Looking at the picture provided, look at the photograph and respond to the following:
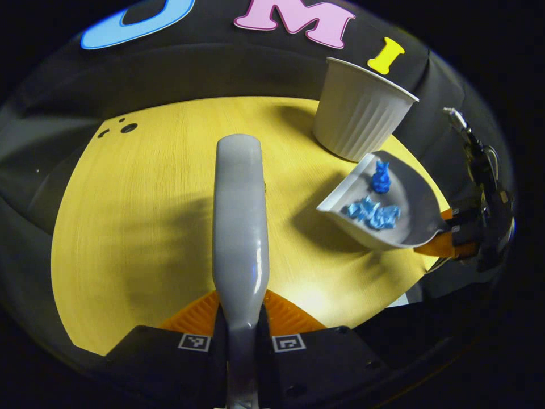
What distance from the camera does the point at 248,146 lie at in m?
0.133

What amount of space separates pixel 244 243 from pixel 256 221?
0.058ft

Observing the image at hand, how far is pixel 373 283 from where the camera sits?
19.5 centimetres

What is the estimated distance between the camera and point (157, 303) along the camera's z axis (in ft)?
0.432

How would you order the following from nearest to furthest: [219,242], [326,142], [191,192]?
[219,242]
[191,192]
[326,142]

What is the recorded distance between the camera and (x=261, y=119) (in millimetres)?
341

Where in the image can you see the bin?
[360,111]

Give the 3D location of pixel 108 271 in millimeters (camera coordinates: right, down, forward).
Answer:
(-181, 88, 129)

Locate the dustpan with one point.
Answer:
[405, 213]

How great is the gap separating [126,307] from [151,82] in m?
0.500

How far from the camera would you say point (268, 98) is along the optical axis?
1.379 ft

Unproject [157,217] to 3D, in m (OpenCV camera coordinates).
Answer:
(-0.134, 0.017, 0.182)

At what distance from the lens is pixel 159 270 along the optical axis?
0.497 feet

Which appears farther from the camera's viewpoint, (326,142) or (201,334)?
(326,142)

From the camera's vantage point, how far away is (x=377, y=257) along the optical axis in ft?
0.720

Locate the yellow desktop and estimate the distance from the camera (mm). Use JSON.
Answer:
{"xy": [147, 210], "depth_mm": 183}

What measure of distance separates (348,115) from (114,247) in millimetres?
401

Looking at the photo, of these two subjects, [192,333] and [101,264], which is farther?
[101,264]

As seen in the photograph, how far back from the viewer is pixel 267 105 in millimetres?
392

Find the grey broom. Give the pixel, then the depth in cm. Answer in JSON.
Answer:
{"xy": [239, 227], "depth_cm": 10.9}

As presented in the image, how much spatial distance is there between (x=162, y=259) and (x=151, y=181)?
0.404 feet
